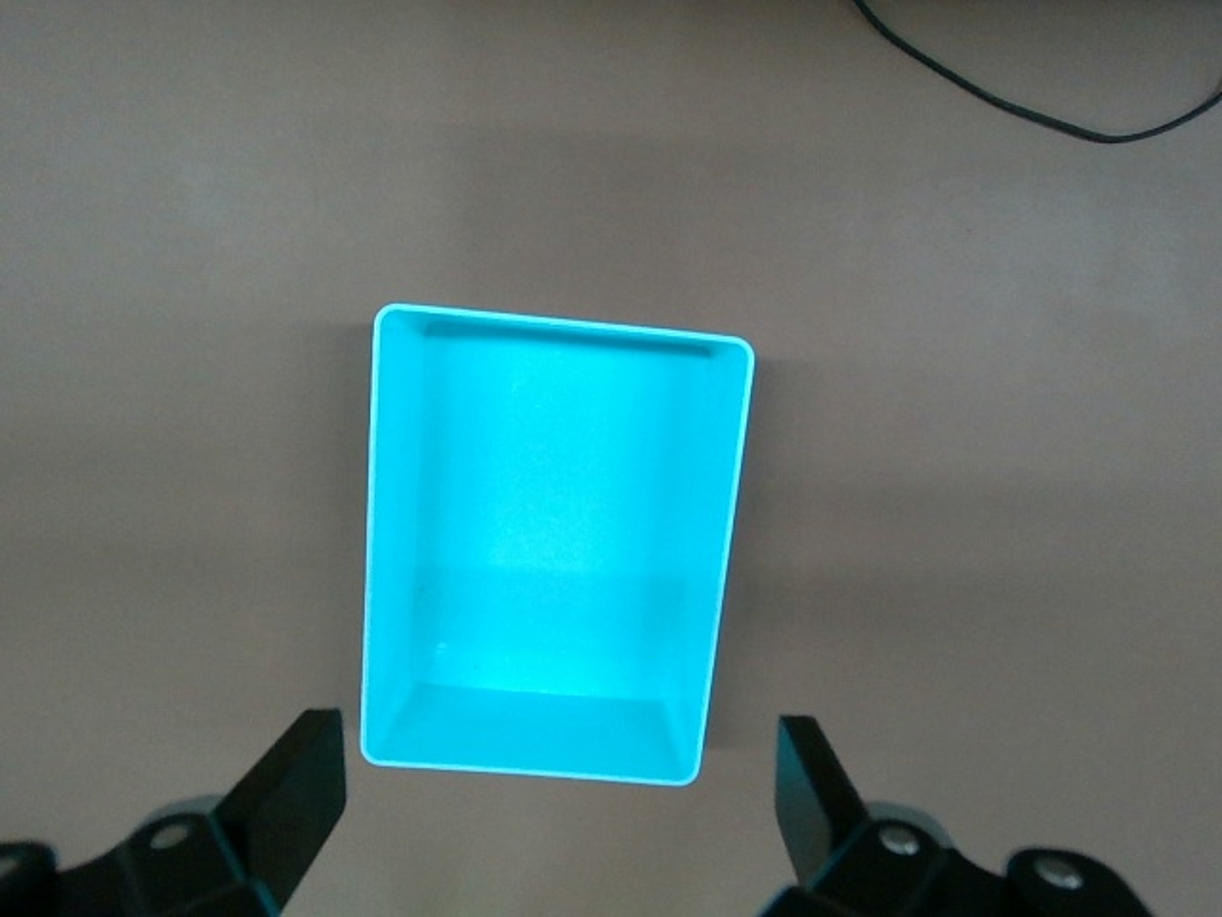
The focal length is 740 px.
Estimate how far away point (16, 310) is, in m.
0.54
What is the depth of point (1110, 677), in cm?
62.7
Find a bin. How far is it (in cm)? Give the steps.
Position in the image: (718, 554)
Edges: (367, 533), (729, 558)
Size in pixels = √((729 − 367)² + (558 − 533)²) = 363 px
True size ≈ 23.6 cm
Distance = focal length × true size / size in pixels = 740 × 23.6 / 363 = 48.1 cm
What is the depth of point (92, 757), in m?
0.61
